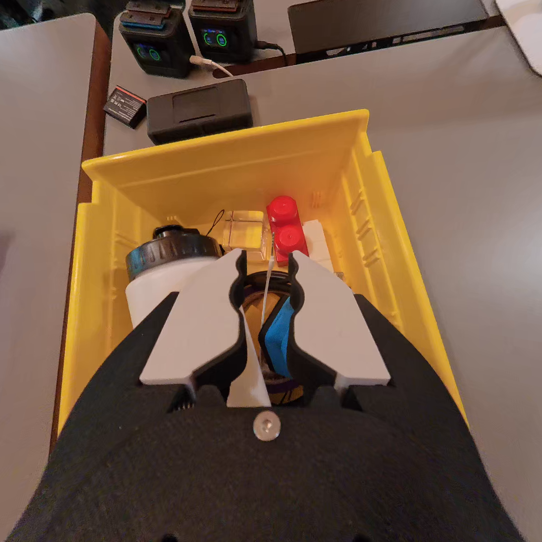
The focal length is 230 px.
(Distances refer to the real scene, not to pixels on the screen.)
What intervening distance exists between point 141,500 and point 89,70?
1.646 ft

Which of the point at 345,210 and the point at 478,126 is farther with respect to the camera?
the point at 478,126

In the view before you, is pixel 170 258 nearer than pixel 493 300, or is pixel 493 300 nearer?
pixel 170 258

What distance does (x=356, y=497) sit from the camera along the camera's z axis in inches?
1.59

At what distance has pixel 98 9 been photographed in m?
1.512

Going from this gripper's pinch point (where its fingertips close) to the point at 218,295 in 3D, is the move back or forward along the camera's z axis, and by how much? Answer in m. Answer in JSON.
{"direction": "back", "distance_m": 0.051}

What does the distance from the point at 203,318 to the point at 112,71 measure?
17.82 inches

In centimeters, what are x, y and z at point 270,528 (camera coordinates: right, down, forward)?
(0.0, 4.2, 3.8)

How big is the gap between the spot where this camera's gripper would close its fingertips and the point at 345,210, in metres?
0.106

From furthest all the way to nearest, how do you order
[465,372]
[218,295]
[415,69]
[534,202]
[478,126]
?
1. [415,69]
2. [478,126]
3. [534,202]
4. [465,372]
5. [218,295]

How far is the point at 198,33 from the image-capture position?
0.292 meters

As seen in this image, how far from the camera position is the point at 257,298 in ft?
0.703

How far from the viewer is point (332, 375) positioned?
0.211 ft

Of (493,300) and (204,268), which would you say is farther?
(493,300)

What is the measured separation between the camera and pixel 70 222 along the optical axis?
10.62 inches

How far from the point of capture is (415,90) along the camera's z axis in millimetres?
282

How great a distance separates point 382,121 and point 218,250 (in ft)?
0.866

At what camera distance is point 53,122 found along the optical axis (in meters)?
0.313

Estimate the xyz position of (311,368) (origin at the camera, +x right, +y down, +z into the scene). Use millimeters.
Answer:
(12, 29, 68)

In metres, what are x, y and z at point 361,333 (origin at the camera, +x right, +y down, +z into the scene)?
(0.031, 0.021, 0.076)

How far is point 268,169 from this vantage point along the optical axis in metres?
0.195

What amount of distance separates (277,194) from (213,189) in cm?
6.3

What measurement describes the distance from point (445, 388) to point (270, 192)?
7.90 inches

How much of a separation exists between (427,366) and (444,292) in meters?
0.200

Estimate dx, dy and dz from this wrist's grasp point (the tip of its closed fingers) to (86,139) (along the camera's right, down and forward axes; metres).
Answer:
(-0.244, -0.167, 0.159)

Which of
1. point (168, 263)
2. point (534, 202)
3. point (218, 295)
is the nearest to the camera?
point (218, 295)

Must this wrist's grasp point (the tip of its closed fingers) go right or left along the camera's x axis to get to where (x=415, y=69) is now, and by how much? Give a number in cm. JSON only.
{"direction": "right", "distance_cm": 18.6}
